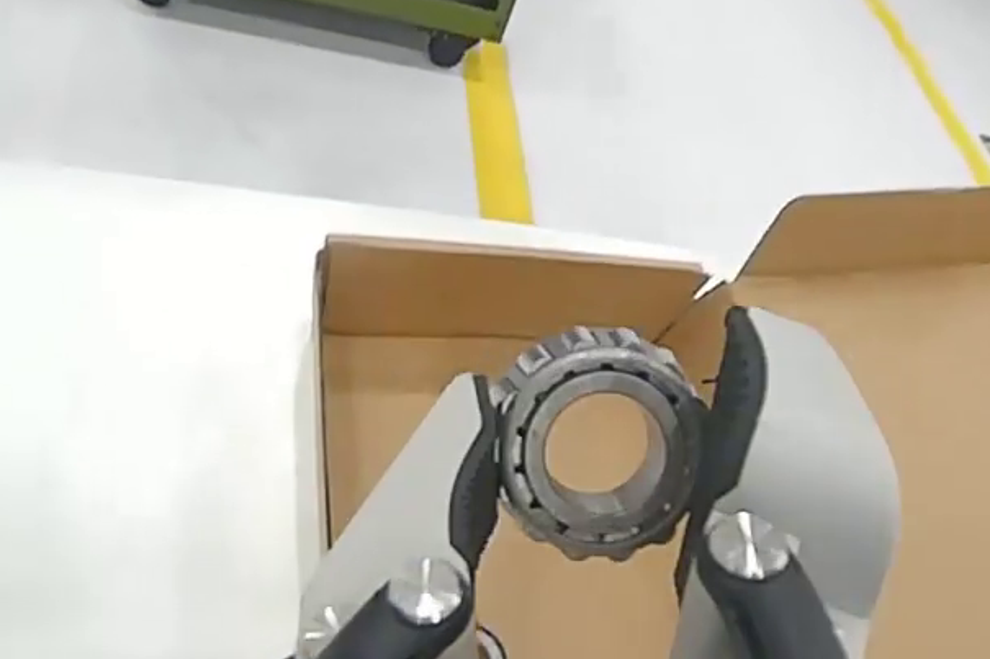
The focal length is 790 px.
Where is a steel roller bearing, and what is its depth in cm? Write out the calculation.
Position in the image: (576, 365)
Opposite edges: (599, 329), (599, 556)
Size in pixels = 556 - 329 = 227 px
Actual size ≈ 3.6 cm
Distance = focal length * actual size / size in pixels = 790 * 3.6 / 227 = 12.5 cm
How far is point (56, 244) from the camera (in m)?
0.390
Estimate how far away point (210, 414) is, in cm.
37.0
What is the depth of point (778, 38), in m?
1.911
